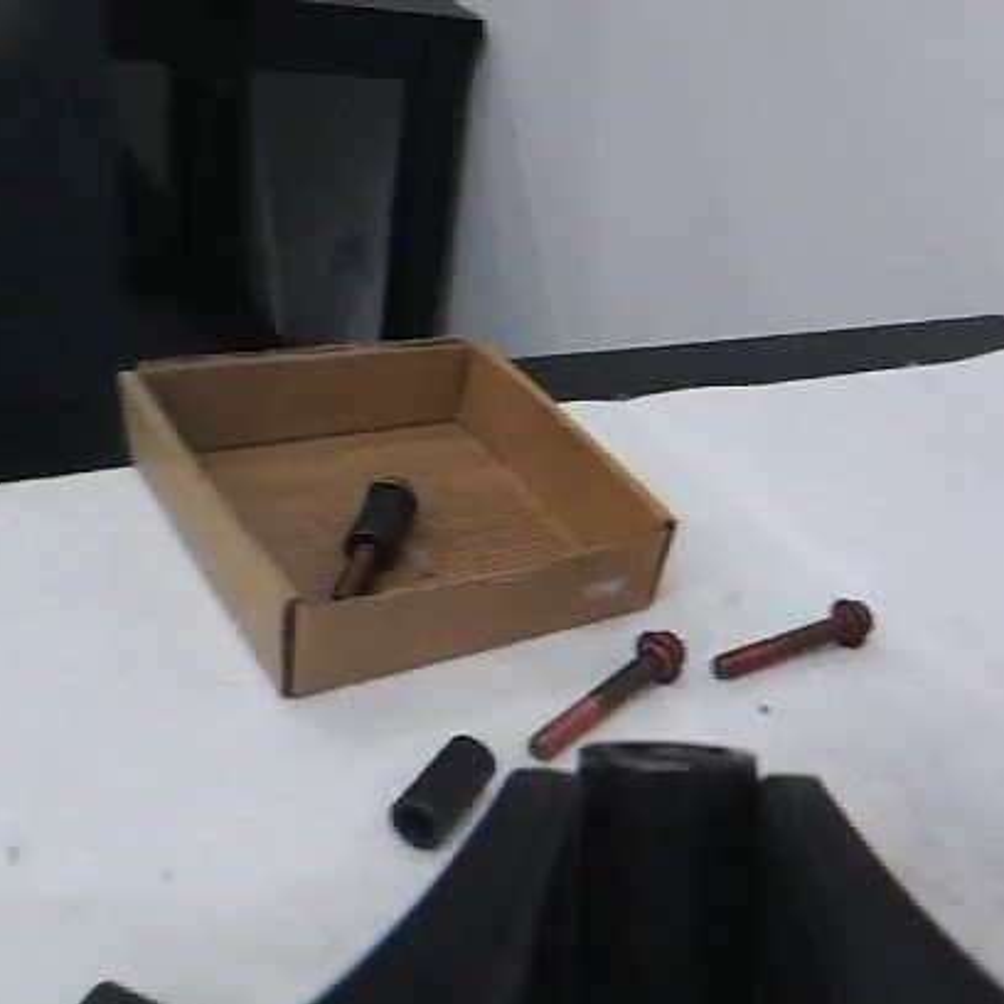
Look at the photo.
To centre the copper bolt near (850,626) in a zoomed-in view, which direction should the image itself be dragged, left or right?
Left
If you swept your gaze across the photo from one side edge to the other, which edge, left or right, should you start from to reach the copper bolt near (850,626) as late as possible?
Left
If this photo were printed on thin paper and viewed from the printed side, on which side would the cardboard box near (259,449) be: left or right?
Left
